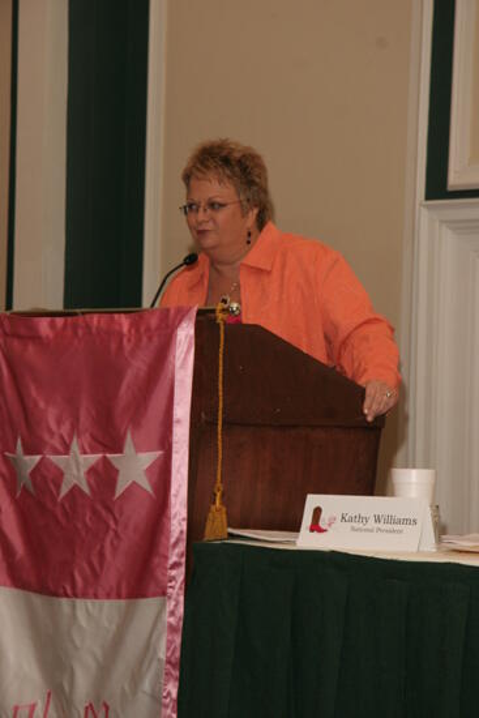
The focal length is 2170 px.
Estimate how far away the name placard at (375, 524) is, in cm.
397.5
